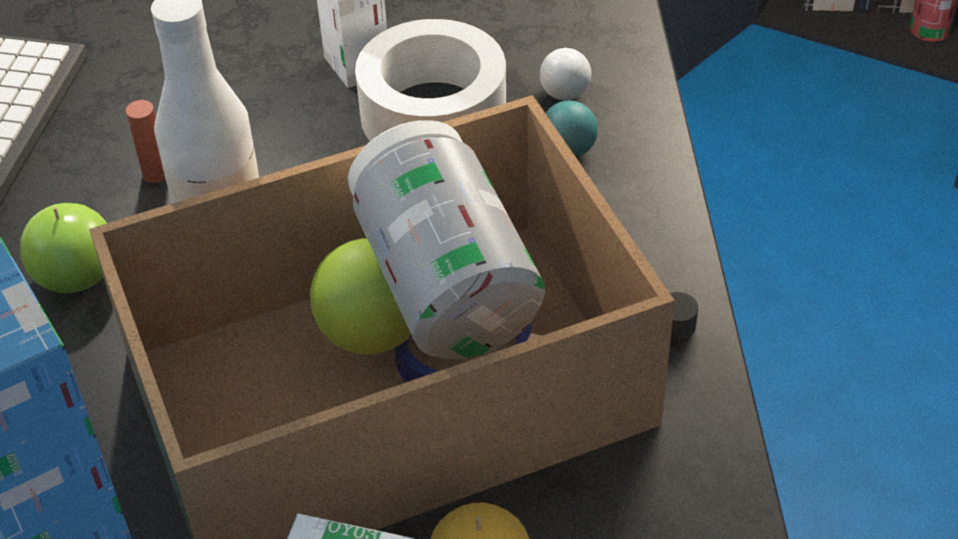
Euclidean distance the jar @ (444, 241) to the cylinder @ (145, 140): 33.6 cm
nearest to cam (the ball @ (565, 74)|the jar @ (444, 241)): the jar
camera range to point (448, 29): 117.8 cm
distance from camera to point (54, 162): 115.7 cm
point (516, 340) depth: 102.2 cm
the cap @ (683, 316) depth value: 101.0 cm
